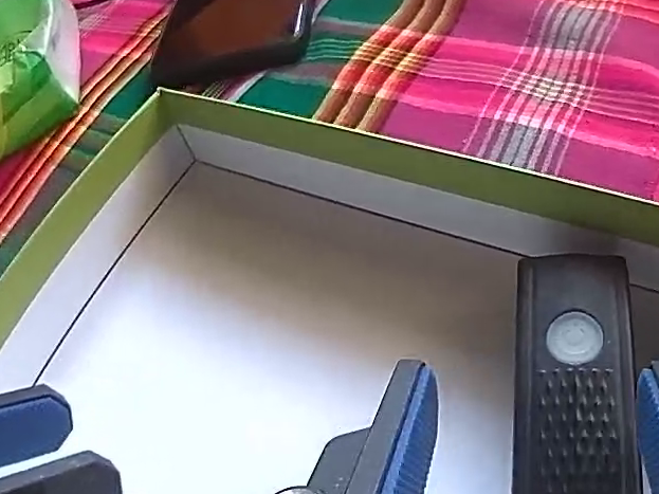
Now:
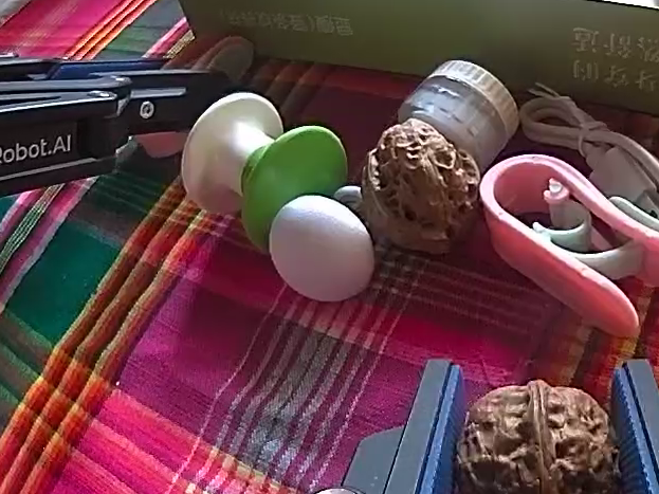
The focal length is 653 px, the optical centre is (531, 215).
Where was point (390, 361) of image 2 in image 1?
out of view
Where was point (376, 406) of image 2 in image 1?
out of view
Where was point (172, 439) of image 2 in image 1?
out of view
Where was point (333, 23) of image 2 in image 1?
out of view
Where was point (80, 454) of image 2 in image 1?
out of view
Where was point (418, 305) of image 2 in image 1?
out of view
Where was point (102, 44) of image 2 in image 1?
out of view
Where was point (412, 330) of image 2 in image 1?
out of view
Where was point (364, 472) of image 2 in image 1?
on the gripper
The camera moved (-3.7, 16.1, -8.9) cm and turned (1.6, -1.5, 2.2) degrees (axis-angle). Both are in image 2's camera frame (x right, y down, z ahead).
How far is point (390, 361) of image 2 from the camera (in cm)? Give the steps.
Match in image 1: out of view, so can't triangulate
Depth: about 13.9 cm
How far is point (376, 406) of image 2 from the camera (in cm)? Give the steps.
Match in image 1: out of view, so can't triangulate
Depth: about 13.2 cm
